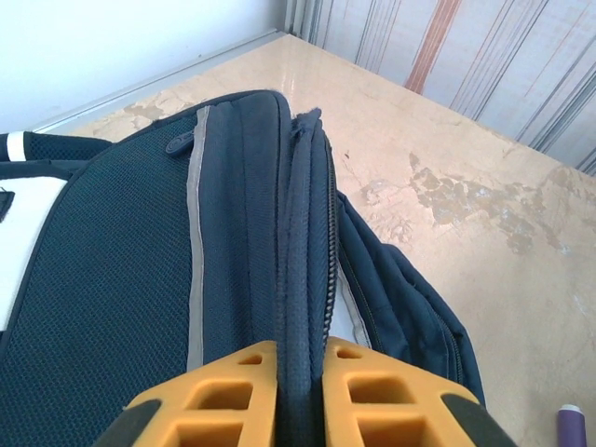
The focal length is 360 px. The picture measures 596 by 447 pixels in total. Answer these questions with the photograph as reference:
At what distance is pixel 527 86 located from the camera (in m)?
0.535

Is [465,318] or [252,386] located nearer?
[252,386]

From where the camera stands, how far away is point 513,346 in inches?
12.09

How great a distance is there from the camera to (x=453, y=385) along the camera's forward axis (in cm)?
6.7

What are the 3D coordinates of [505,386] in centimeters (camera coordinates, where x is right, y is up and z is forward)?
(16.7, -13.1, 28.3)

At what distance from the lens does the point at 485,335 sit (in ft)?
1.017

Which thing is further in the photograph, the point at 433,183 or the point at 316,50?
the point at 316,50

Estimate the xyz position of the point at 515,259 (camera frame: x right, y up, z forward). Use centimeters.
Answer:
(22.9, -4.0, 37.2)

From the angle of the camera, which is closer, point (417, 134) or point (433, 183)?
point (433, 183)

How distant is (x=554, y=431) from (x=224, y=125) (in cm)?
31.8

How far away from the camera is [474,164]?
0.470 m

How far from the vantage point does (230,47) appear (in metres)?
0.628

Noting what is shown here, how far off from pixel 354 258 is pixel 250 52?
1.466ft

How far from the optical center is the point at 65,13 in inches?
16.24

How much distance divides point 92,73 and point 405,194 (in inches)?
16.97

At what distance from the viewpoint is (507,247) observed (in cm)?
38.2

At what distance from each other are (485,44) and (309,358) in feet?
2.022
